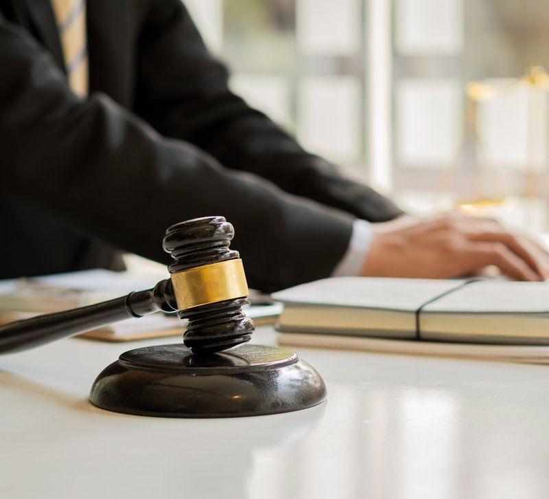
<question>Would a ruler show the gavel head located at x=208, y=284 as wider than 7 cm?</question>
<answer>no</answer>
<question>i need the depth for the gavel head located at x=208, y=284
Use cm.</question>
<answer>60.8 cm</answer>
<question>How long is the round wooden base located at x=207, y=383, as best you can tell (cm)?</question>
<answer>10.9 cm</answer>
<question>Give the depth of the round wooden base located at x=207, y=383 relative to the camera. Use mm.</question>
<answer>600 mm</answer>
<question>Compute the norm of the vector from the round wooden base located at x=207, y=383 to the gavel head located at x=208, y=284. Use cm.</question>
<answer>4.7 cm</answer>
